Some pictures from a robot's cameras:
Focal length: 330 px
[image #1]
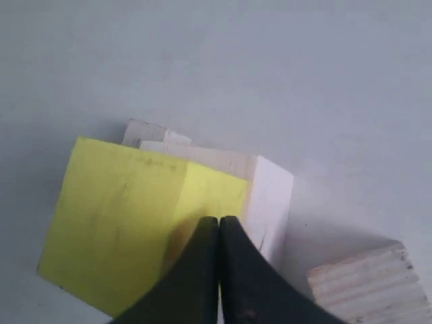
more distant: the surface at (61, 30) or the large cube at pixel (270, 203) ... the surface at (61, 30)
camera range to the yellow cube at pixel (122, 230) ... 12.8 centimetres
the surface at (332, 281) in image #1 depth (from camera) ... 17.3 centimetres
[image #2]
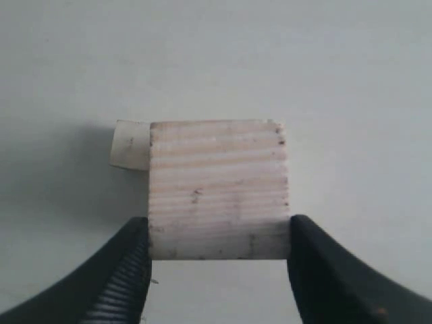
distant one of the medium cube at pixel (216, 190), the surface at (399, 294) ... the medium cube at pixel (216, 190)
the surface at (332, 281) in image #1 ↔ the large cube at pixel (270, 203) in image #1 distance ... 5.2 centimetres
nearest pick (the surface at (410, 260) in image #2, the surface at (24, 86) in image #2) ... the surface at (410, 260) in image #2
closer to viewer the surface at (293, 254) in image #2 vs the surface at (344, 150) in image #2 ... the surface at (293, 254) in image #2
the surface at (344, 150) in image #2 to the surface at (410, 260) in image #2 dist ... 10.7 centimetres
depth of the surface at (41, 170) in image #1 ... 37.3 centimetres
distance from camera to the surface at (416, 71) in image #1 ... 21.8 centimetres
